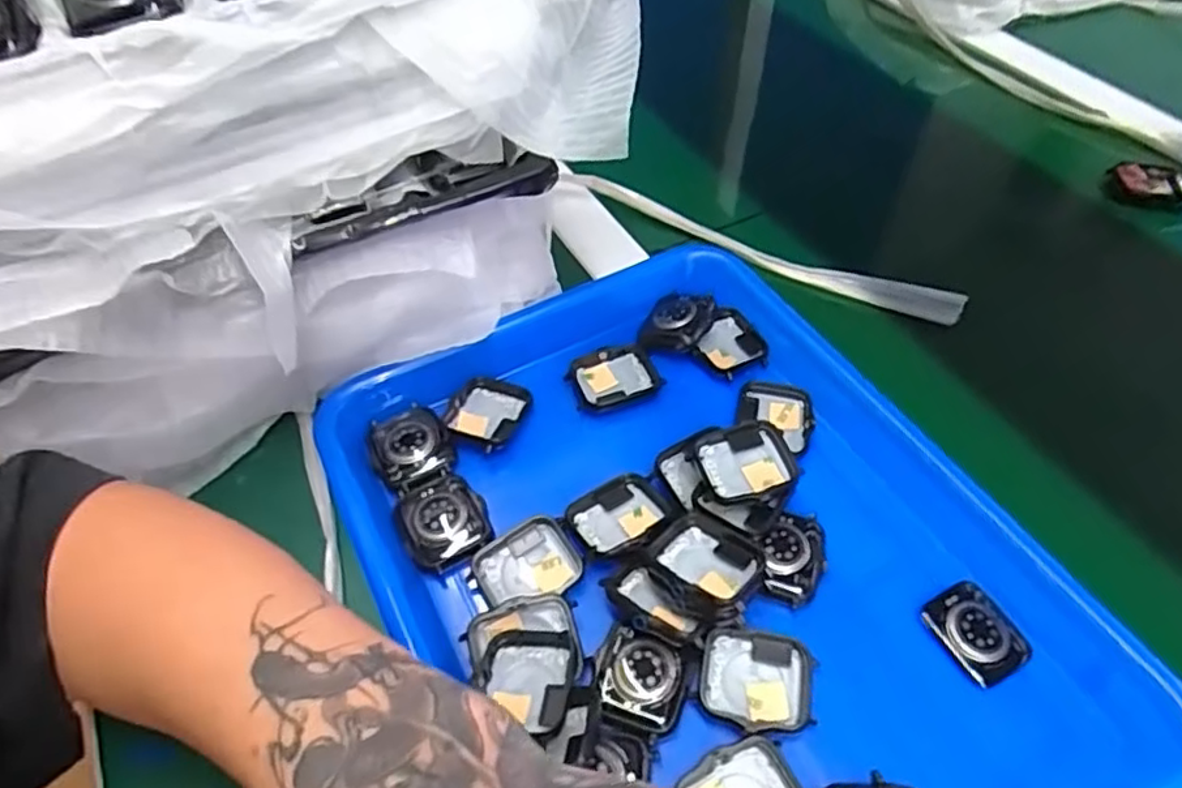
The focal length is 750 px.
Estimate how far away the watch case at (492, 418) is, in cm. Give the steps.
Opposite edges: (449, 400), (515, 431)
Actual size ≈ 3.7 cm
Size in the image = √((515 - 449)² + (431 - 400)²) = 73 px
Distance = focal length · actual size / size in the image = 750 · 3.7 / 73 = 38.0 cm
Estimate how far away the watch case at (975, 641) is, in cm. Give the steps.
Opposite edges: (941, 592), (1011, 674)
Actual size ≈ 4.5 cm
Size in the image = √((1011 - 941)² + (674 - 592)²) = 108 px
Distance = focal length · actual size / size in the image = 750 · 4.5 / 108 = 31.2 cm
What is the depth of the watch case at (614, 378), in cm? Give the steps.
Opposite edges: (575, 392), (650, 361)
Actual size ≈ 4.3 cm
Size in the image = √((650 - 575)² + (392 - 361)²) = 81 px
Distance = focal length · actual size / size in the image = 750 · 4.3 / 81 = 39.8 cm
